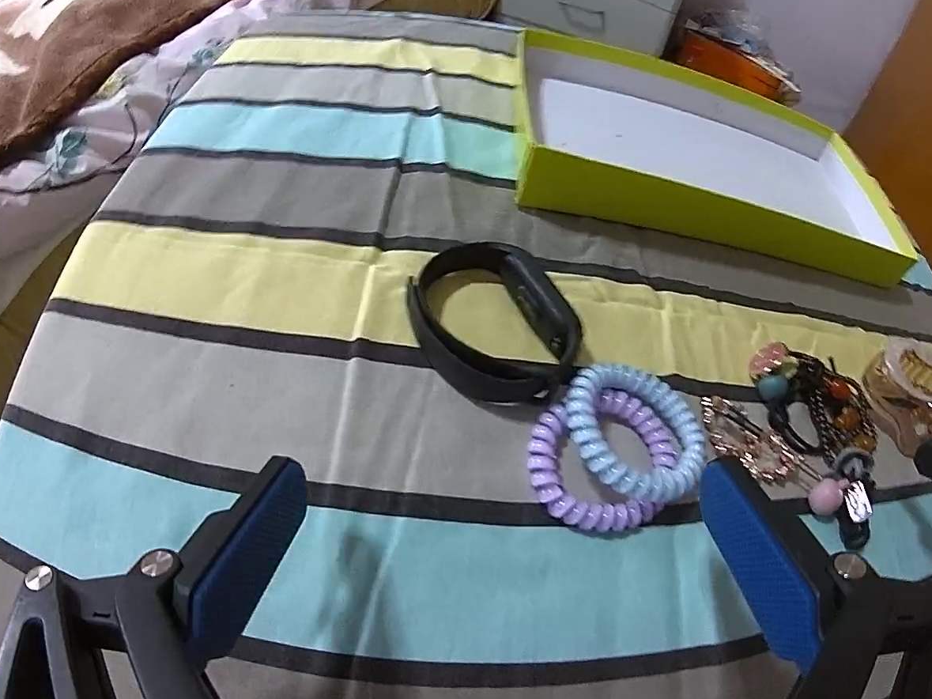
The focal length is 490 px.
1. Sorting by position in the frame with the highest in the image listed first, which of the matte black wristband at pixel (484, 378) or the striped bedcover at pixel (435, 642) comes first?
the matte black wristband
2. In top-left-origin pixel coordinates, is the y of the striped bedcover at pixel (435, 642) minus the y of the matte black wristband at pixel (484, 378) negative or positive?
positive
